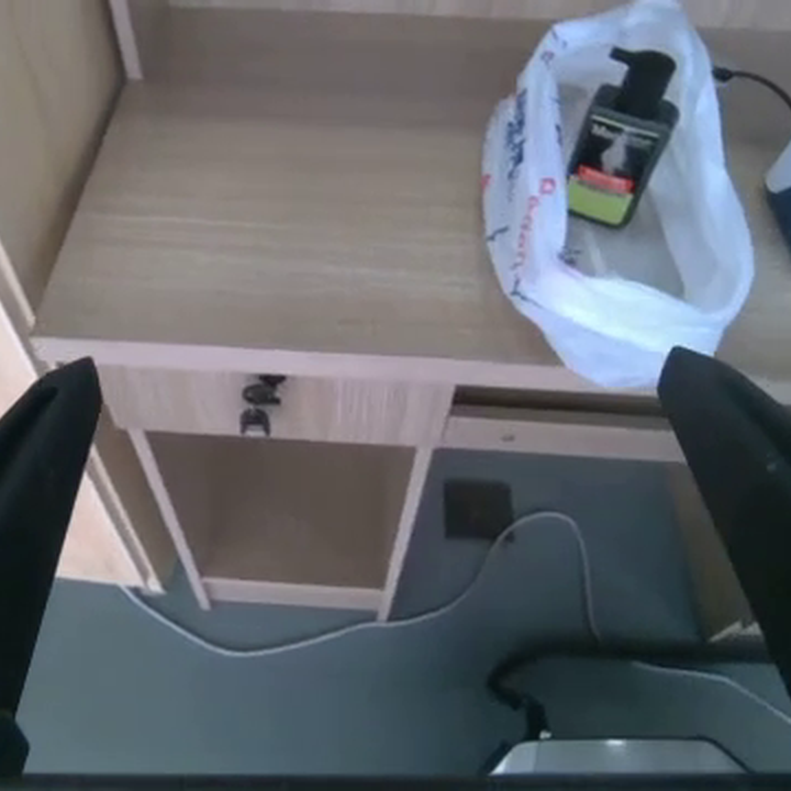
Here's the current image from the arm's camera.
[request] What distance is there between the dark pump bottle located at (629, 121) and the bag located at (629, 293)? Tell me briefly.
[reply] About 16.5 centimeters, straight-line.
[request] Looking at the picture, what's the actual width of the dark pump bottle? Tell me briefly.
[reply] The dark pump bottle: about 5.9 centimeters.
[request] Would you say the bag or the dark pump bottle is farther from the camera? Tell me briefly.
[reply] the dark pump bottle
